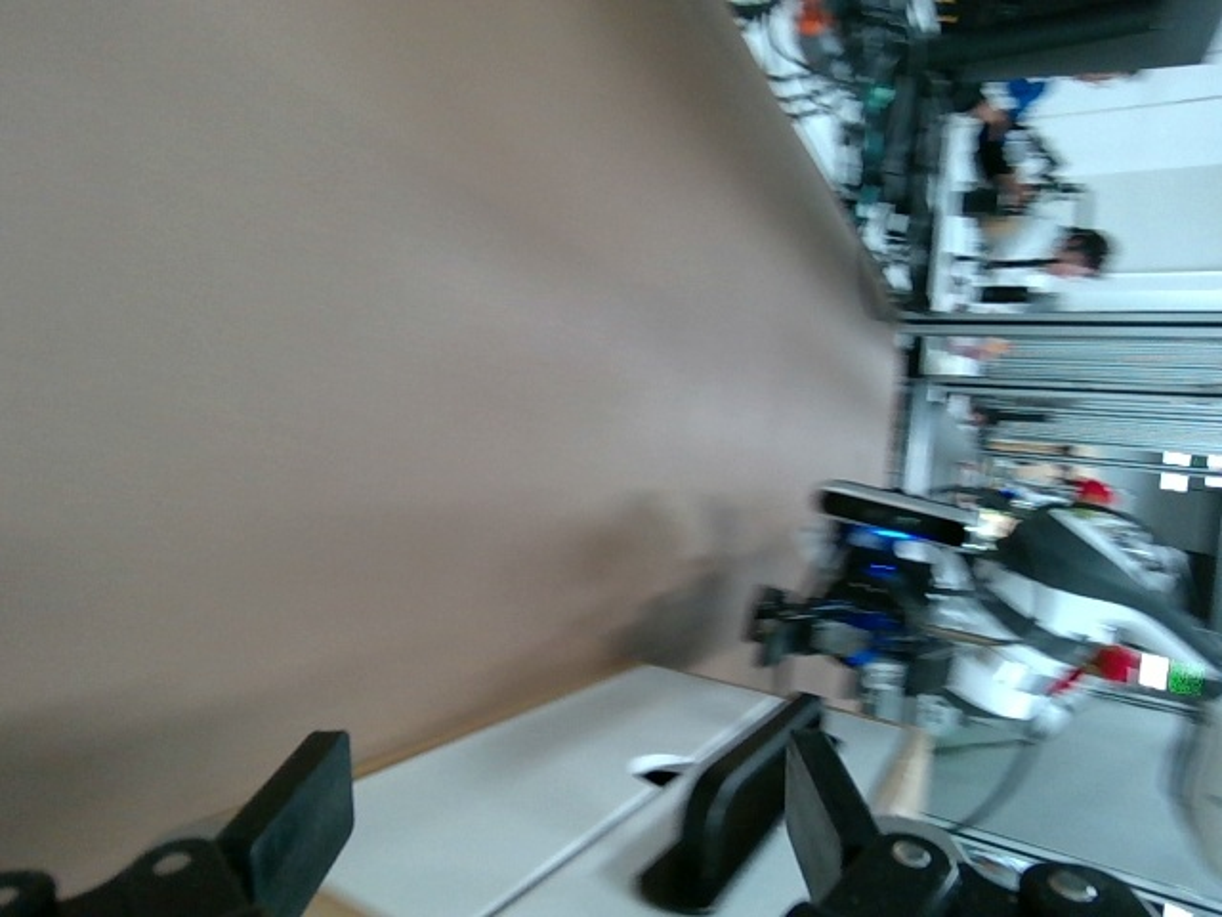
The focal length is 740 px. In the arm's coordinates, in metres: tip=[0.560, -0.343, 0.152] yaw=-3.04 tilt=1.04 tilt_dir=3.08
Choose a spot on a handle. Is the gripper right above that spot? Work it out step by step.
Handle: pixel (734, 822)
Where the gripper would land: (163, 604)
Offset right in the picture ≈ 0.111 m
Offset up in the picture ≈ -0.099 m
Picture right, in the arm's axes = (cos(yaw), sin(yaw)) = (cos(-3.04), sin(-3.04)) = (-0.995, -0.101)
Picture up, in the arm's axes = (-sin(yaw), cos(yaw)) = (0.101, -0.995)
Move = offset right · picture right + offset up · picture up = 0.111 · (-0.995, -0.101) + (-0.099) · (0.101, -0.995) = (-0.120, 0.087) m
Goal = tip + move = (0.560, -0.343) + (-0.120, 0.087) = (0.440, -0.256) m
Distance to move = √((-0.120)² + 0.087²) = 0.148 m
Lined up (within 0.02 m)? 0.148 ≥ 0.02, so no
